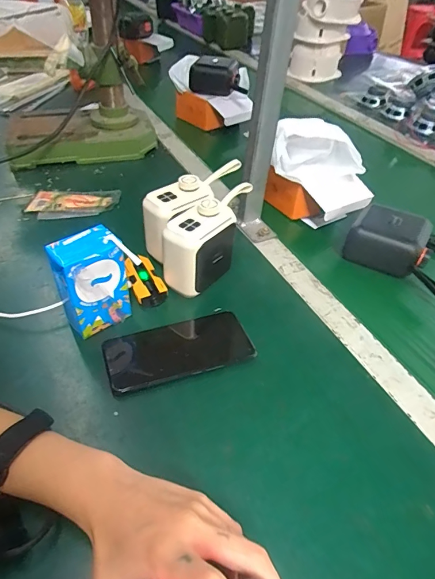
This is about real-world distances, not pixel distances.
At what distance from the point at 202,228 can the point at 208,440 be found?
228mm

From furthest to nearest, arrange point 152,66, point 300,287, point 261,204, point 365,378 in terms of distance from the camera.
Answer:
1. point 152,66
2. point 261,204
3. point 300,287
4. point 365,378

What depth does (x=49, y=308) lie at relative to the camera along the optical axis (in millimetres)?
439

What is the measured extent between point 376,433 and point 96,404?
0.876 ft

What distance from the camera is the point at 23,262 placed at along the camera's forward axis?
1.767 ft

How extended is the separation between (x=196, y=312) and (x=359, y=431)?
212mm

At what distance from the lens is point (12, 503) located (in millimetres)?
271

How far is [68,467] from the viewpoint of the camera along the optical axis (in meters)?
0.27

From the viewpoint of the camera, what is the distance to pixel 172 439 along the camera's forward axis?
34.6cm

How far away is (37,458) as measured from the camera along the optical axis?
272mm

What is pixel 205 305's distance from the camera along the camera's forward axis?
1.564 feet

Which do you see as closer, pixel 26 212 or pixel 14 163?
pixel 26 212

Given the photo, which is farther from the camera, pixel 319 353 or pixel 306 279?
pixel 306 279

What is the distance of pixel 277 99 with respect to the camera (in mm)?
505

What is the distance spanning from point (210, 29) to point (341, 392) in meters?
1.49

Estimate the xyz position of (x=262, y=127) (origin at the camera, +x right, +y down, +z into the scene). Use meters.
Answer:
(0.054, -0.202, 0.513)

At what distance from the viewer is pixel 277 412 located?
374 mm

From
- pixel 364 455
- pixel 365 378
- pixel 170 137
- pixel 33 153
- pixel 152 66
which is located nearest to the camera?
pixel 364 455

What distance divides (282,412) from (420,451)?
0.12 m

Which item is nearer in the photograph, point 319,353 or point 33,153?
point 319,353

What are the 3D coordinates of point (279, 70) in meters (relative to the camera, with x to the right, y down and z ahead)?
(0.070, -0.254, 0.484)

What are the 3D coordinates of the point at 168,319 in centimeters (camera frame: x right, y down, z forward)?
(-5.8, 3.7, 45.6)

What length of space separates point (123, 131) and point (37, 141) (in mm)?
167
